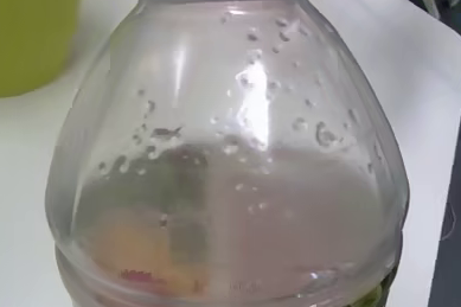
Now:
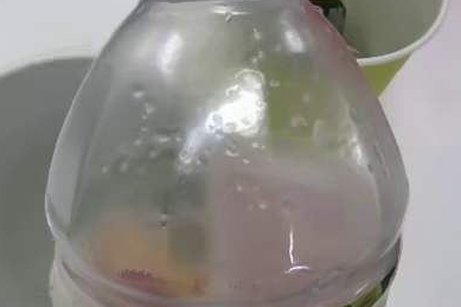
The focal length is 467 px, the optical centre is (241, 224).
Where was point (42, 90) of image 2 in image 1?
out of view
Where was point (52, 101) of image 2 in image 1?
out of view
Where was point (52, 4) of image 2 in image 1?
out of view
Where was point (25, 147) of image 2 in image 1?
out of view
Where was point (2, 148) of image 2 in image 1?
out of view
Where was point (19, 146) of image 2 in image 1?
out of view
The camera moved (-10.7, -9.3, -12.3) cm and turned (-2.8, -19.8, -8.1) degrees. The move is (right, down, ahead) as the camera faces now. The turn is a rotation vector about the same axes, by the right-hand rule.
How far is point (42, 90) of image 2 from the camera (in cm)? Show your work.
Same point in image 1: out of view, so can't triangulate
Depth by eye ~ 33.4 cm
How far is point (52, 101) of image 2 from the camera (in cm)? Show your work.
Same point in image 1: out of view, so can't triangulate
Depth by eye ~ 34.5 cm
